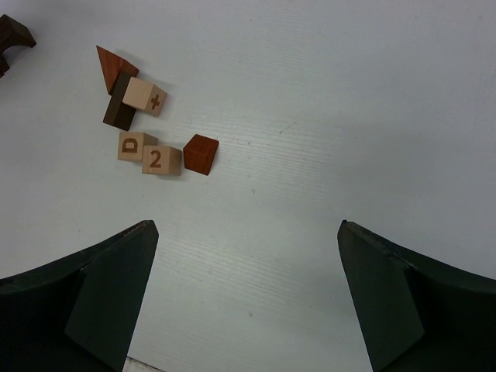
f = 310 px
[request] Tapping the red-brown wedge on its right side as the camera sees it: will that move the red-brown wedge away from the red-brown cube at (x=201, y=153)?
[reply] yes
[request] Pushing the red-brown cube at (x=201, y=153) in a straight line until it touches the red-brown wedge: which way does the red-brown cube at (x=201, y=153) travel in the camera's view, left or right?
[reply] left
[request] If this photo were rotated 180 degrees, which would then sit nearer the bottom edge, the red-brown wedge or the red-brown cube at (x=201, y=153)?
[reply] the red-brown wedge
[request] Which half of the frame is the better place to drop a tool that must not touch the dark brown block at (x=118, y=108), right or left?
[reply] right
